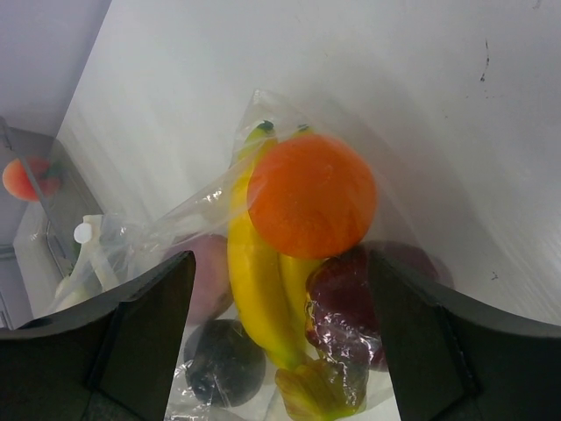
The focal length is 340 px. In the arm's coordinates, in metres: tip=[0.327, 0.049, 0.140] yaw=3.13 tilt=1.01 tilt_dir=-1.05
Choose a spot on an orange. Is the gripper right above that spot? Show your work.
Orange: at (312, 197)
Where the gripper would land: (333, 246)
Error right in the image ≈ -0.005 m
Error up in the image ≈ 0.026 m
Image right, in the arm's axes = (cos(yaw), sin(yaw)) = (cos(3.13), sin(3.13)) = (-1.000, 0.012)
Image up, in the arm's axes = (-sin(yaw), cos(yaw)) = (-0.012, -1.000)
Move = error right × image right + error up × image up = -0.005 × (-1.000, 0.012) + 0.026 × (-0.012, -1.000) = (0.005, -0.026) m
New position = tip + move = (0.327, 0.049) + (0.005, -0.026) = (0.332, 0.023) m
Distance to move = √(0.005² + (-0.026)²) = 0.026 m
Lined up (within 0.02 m)? 0.026 ≥ 0.02, so no
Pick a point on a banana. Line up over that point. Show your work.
Banana: at (258, 289)
Where the gripper would land: (333, 246)
Error right in the image ≈ -0.072 m
Error up in the image ≈ -0.039 m
Image right, in the arm's axes = (cos(yaw), sin(yaw)) = (cos(3.13), sin(3.13)) = (-1.000, 0.012)
Image up, in the arm's axes = (-sin(yaw), cos(yaw)) = (-0.012, -1.000)
Move = error right × image right + error up × image up = -0.072 × (-1.000, 0.012) + (-0.039) × (-0.012, -1.000) = (0.072, 0.038) m
New position = tip + move = (0.327, 0.049) + (0.072, 0.038) = (0.399, 0.087) m
Distance to move = √(0.072² + 0.038²) = 0.081 m
Lined up before moving (within 0.02 m)? 0.081 ≥ 0.02, so no
